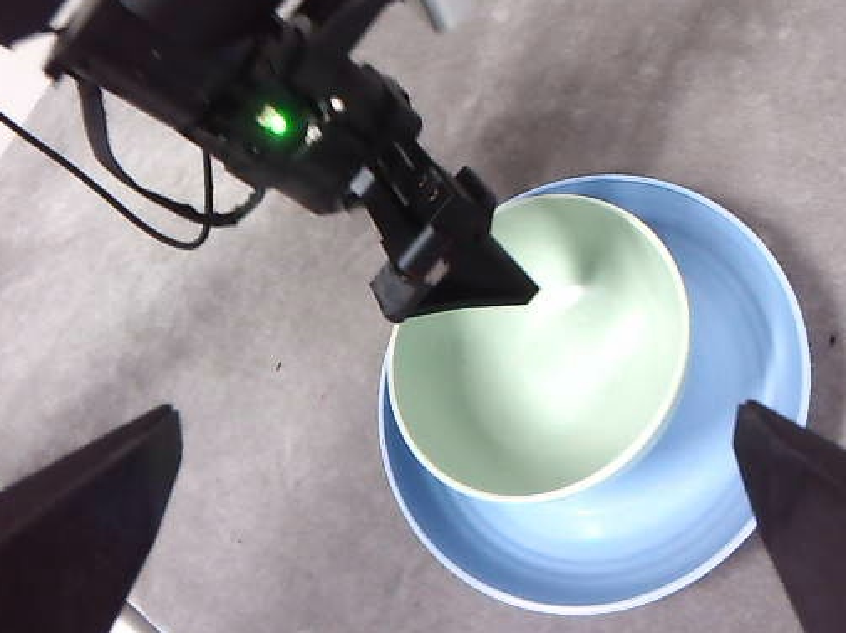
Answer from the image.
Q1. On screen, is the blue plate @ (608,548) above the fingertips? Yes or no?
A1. No.

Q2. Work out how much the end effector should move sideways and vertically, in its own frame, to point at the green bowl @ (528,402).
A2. Move 3.4 centimeters to the right and 13.0 centimeters down.

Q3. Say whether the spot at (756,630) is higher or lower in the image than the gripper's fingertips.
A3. The spot at (756,630) is lower in the image.

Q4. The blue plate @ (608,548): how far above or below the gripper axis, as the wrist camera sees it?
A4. Go 16.0 centimeters down.

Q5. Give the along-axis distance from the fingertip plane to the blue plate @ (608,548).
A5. Around 14.5 centimeters forward.

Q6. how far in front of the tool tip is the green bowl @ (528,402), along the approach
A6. Close to 20.7 centimeters.

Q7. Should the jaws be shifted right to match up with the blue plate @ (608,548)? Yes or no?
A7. yes

